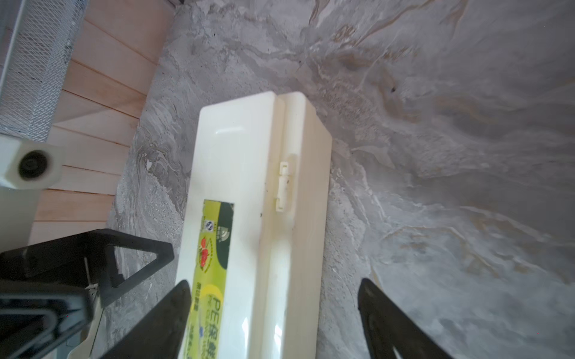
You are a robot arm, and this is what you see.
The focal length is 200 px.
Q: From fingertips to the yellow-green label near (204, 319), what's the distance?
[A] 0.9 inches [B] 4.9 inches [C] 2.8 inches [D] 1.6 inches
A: [C]
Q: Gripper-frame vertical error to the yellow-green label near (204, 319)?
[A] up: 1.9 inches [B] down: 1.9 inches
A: [B]
